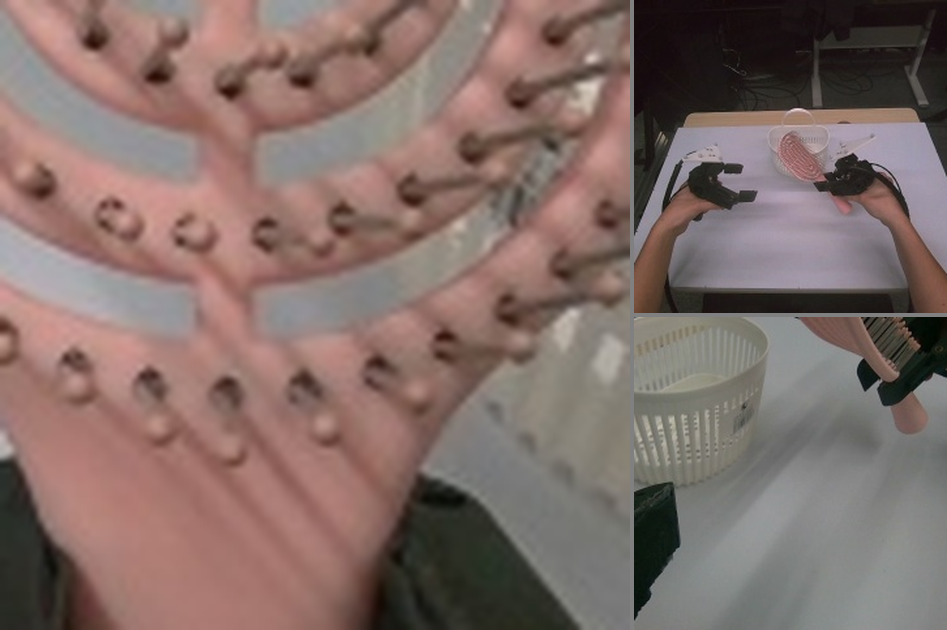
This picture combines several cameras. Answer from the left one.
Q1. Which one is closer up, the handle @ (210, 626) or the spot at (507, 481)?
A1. The handle @ (210, 626) is closest.

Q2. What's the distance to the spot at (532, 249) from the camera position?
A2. It's 7.8 centimetres away.

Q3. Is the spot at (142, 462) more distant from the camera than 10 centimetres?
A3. nope

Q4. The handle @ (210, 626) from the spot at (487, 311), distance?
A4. Just about 2.3 centimetres.

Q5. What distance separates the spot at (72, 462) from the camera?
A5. The camera is 7.8 centimetres from the spot at (72, 462).

